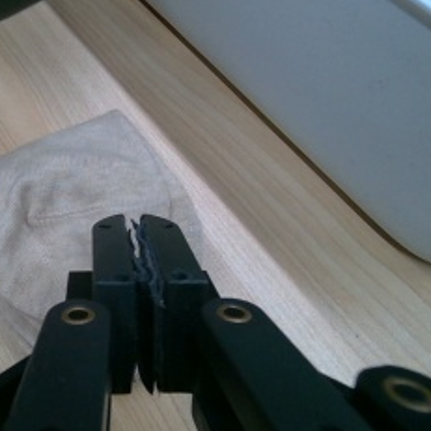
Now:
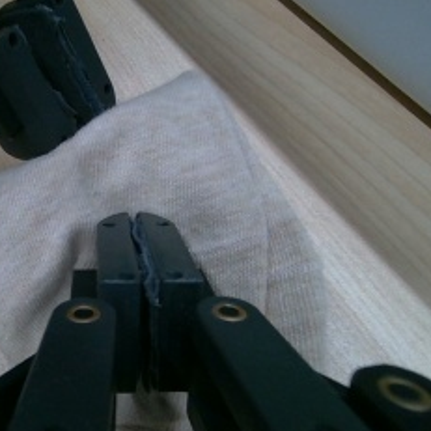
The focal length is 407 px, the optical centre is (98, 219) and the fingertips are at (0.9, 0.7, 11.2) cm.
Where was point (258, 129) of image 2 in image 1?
[169, 140]
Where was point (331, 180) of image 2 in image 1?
[218, 177]
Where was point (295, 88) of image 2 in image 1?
[197, 113]
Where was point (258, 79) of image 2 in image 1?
[171, 105]
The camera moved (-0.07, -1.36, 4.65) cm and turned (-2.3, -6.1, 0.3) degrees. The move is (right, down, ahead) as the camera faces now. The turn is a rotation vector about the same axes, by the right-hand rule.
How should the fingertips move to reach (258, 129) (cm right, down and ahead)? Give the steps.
Same point in image 1: (169, 140)
Lens distortion: small
Without the rotation = (169, 140) rotated by (2.3, 6.1, -0.3) degrees = (215, 120)
Disparity in x = 215 - 258 = -43 px
Pixels from centre = 215 - 98 = 117 px
Depth = (focal length · move right - pixels from centre · move ahead) / disparity = (407 · (-0.07) - 117 · 4.65) / (-43) = (-28.49 - 544.05) / (-43) = -572.54 / (-43) = 13.3 cm
Right of the camera = (x - centre x) · depth / focal length = (258 - 98) · 13.3 / 407 = 5.2 cm
Down from the camera = (y - centre y) · depth / focal length = (129 - 219) · 13.3 / 407 = -2.9 cm
Offset = (right, down, depth) - fingertips = (5.2, -2.9, 13.3) - (0.9, 0.7, 11.2) = (4.3, -3.6, 2.1) cm
Would the fingertips close on that exact spot? no
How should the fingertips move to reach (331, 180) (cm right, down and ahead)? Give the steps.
Same point in image 1: (218, 177)
Lens distortion: small
Without the rotation = (218, 177) rotated by (2.3, 6.1, -0.3) degrees = (267, 158)
Disparity in x = 267 - 331 = -64 px
Pixels from centre = 267 - 98 = 169 px
Depth = (focal length · move right - pixels from centre · move ahead) / disparity = (407 · (-0.07) - 169 · 4.65) / (-64) = (-28.49 - 785.85) / (-64) = -814.34 / (-64) = 12.7 cm
Right of the camera = (x - centre x) · depth / focal length = (331 - 98) · 12.7 / 407 = 7.3 cm
Down from the camera = (y - centre y) · depth / focal length = (180 - 219) · 12.7 / 407 = -1.2 cm
Offset = (right, down, depth) - fingertips = (7.3, -1.2, 12.7) - (0.9, 0.7, 11.2) = (6.4, -1.9, 1.5) cm
Would the fingertips close on that exact spot? no
